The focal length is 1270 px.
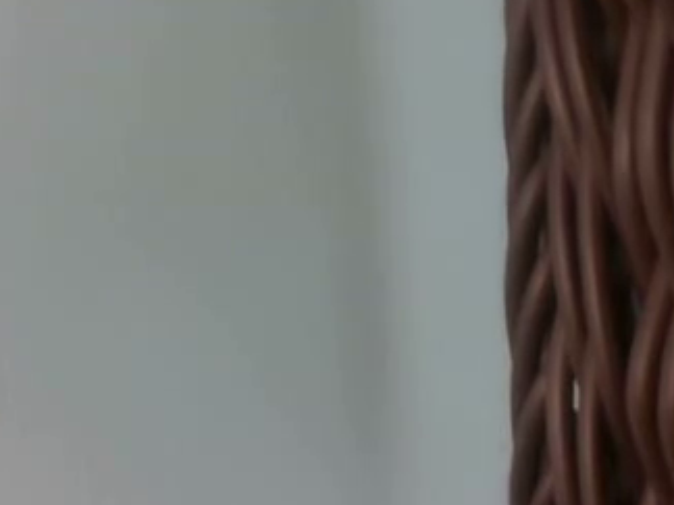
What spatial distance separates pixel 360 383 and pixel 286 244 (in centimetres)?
4.8

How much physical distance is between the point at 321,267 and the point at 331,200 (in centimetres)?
2.0

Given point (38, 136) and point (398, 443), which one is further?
point (398, 443)

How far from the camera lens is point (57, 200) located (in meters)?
0.32

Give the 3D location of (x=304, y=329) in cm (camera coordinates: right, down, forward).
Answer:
(-0.9, 2.2, 36.3)

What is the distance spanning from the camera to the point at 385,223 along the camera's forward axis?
37.9cm

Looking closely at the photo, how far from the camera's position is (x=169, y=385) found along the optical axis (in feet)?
1.11

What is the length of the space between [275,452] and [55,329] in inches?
2.94

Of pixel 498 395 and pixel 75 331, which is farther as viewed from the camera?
pixel 498 395

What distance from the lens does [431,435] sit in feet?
1.27

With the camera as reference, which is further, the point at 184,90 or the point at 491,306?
the point at 491,306

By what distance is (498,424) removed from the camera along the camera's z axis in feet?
1.31

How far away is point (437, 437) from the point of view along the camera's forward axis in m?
0.39

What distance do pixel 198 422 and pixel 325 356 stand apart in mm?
44

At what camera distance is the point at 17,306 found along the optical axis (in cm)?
31.7

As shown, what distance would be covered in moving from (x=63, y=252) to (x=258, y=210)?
59 millimetres

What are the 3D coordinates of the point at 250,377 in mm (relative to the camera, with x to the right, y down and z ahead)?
(-24, 35, 353)

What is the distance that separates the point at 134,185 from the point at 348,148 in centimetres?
6.9

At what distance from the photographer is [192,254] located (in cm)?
34.4

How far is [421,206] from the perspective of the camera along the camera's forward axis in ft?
1.27

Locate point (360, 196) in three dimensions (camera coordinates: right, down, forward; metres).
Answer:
(0.007, -0.016, 0.374)
